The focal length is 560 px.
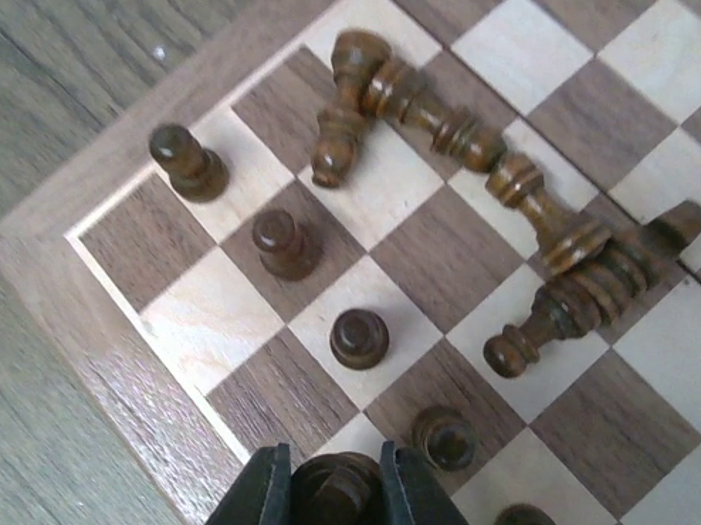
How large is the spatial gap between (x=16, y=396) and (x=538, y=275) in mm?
167

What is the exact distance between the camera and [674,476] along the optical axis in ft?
0.451

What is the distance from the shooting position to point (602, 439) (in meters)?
0.140

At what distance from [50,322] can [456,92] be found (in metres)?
0.135

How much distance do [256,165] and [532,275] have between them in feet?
0.274

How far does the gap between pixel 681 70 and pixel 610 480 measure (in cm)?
11.5

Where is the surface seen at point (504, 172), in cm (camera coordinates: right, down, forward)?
(3.9, -2.3, 14.4)

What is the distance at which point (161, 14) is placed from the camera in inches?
8.04

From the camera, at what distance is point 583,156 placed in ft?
0.514

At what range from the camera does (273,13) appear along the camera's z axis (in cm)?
17.2

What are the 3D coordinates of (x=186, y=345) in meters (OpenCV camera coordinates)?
(-0.046, 0.023, 0.151)

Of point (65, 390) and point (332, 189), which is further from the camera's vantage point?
point (65, 390)

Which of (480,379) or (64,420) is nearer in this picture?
(480,379)

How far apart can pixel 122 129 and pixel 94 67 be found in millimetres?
53

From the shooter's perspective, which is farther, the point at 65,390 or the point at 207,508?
the point at 65,390

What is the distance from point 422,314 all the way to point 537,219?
1.50 inches

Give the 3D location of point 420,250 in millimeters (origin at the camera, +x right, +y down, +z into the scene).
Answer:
(19, -3, 153)

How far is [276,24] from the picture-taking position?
6.74 inches

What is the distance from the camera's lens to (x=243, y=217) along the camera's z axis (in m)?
0.158

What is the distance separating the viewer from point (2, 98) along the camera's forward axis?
0.200 m

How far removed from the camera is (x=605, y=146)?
157 millimetres
